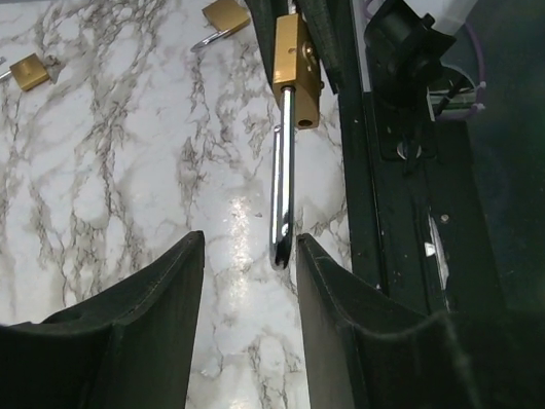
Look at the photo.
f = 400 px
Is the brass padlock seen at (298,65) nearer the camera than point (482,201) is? Yes.
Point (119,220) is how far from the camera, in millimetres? Roughly 513 mm.
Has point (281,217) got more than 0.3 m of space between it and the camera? No.
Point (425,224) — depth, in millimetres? Roughly 482 mm.
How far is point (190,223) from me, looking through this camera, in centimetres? Roughly 50.4 cm.
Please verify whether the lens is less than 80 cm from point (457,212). Yes.
